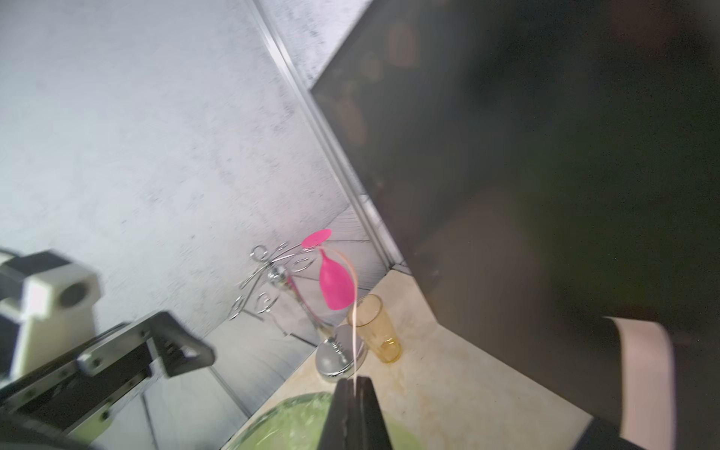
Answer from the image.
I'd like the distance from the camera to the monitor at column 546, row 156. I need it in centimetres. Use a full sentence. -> The distance between the lens and the monitor at column 546, row 156 is 11.7 centimetres.
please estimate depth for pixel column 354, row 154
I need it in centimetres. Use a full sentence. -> In camera coordinates, pixel column 354, row 154 has a depth of 26.1 centimetres.
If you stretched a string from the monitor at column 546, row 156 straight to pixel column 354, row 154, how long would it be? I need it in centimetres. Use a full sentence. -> Measured in 3D, the distance from the monitor at column 546, row 156 to pixel column 354, row 154 is 17.5 centimetres.
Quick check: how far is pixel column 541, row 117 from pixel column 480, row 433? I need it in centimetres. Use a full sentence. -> The segment joining pixel column 541, row 117 and pixel column 480, row 433 has a length of 43.7 centimetres.
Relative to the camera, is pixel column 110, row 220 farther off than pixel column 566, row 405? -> yes
